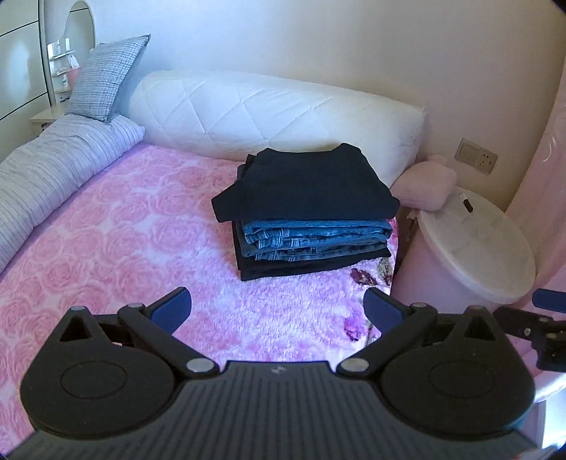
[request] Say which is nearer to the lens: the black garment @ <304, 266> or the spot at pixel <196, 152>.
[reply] The black garment @ <304, 266>.
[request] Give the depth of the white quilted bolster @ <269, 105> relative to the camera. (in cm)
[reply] Around 73.6 cm.
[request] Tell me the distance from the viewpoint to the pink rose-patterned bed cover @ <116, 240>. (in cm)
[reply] Around 60.0 cm.
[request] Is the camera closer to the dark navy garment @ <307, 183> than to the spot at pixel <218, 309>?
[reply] Nope.
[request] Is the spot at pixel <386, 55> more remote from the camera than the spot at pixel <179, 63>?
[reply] Nope.
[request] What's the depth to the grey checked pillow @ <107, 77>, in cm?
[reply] Around 74.4 cm.
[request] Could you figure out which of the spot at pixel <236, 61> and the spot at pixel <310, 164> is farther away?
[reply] The spot at pixel <236, 61>.
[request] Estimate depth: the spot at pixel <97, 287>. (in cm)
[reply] Around 49.6 cm.
